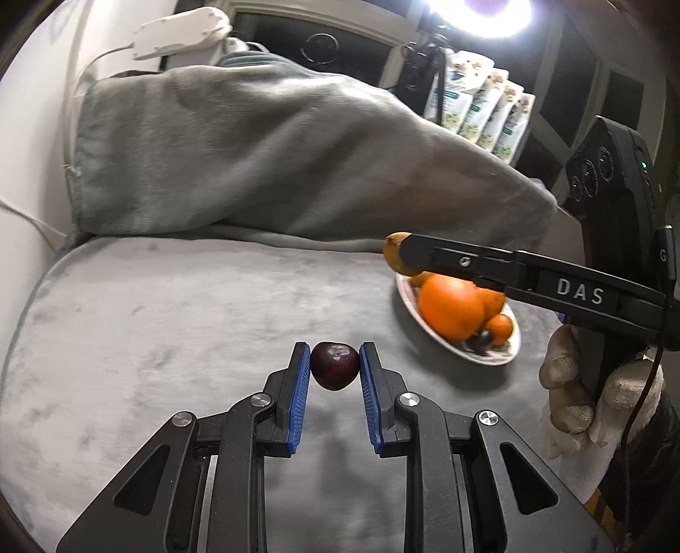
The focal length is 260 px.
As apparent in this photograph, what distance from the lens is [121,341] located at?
0.16m

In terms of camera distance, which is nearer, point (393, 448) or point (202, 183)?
point (393, 448)

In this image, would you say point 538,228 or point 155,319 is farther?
point 538,228

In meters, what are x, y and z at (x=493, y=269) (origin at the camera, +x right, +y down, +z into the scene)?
(0.068, -0.006, 0.097)

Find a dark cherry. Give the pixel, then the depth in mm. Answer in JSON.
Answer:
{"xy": [335, 365], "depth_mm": 114}

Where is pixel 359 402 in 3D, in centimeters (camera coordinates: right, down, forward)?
(1.9, 9.3, 18.9)

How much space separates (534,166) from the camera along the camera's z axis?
1.21 m

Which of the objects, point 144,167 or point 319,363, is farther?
point 144,167

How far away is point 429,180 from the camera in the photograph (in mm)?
308

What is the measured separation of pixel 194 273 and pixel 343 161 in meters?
0.20

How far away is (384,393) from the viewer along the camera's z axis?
8.4 cm

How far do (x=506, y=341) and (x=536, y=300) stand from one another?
0.23 metres

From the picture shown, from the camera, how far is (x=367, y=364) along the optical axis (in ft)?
0.34

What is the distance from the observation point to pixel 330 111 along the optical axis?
0.752 feet

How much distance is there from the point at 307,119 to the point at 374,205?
138mm

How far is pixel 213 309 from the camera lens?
0.707ft

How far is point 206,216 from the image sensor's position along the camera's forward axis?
10.24 inches
